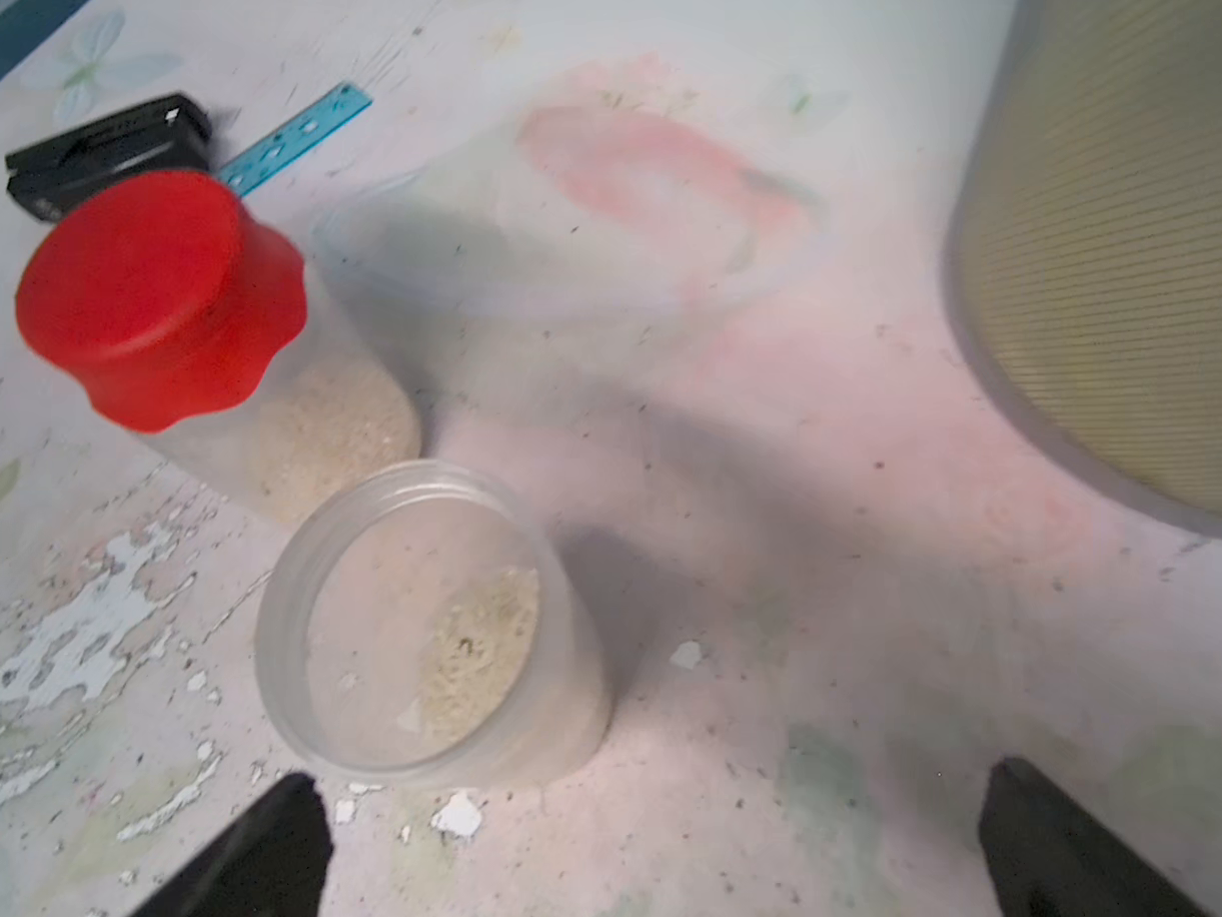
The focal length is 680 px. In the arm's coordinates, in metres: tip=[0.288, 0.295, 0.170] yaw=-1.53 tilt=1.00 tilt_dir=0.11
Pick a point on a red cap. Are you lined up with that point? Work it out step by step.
Red cap: at (157, 296)
Going straight down, the gripper lands at: (691, 822)
Gap right in the image ≈ -0.137 m
Gap up in the image ≈ 0.114 m
Image right, in the arm's axes = (cos(yaw), sin(yaw)) = (cos(-1.53), sin(-1.53)) = (0.041, -0.999)
Image up, in the arm's axes = (-sin(yaw), cos(yaw)) = (0.999, 0.041)
Move = gap right * image right + gap up * image up = -0.137 * (0.041, -0.999) + 0.114 * (0.999, 0.041) = (0.108, 0.142) m
Goal = tip + move = (0.288, 0.295) + (0.108, 0.142) = (0.396, 0.437) m
Distance to move = sqrt(0.108^2 + 0.142^2) = 0.178 m
Lined up (within 0.02 m)? 0.178 >= 0.02, so no
